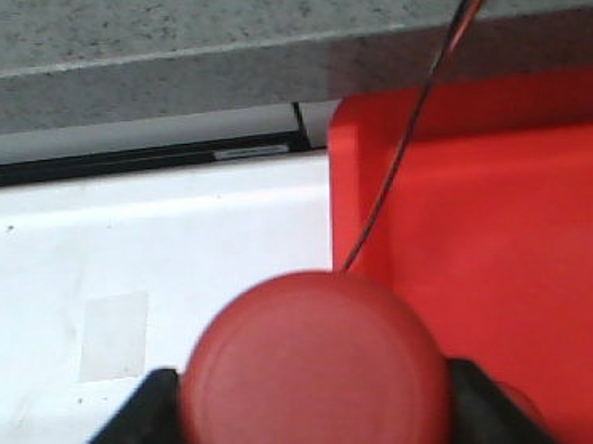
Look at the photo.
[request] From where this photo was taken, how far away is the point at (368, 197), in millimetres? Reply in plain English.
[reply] The point at (368, 197) sits 352 millimetres from the camera.
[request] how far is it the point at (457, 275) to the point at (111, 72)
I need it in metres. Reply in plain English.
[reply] The direct distance between the point at (457, 275) and the point at (111, 72) works out to 0.17 metres.
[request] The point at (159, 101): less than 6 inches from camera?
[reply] No.
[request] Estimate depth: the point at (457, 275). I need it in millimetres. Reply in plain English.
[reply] The point at (457, 275) has a depth from the camera of 350 millimetres.
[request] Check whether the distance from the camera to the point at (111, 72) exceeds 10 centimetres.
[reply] Yes.
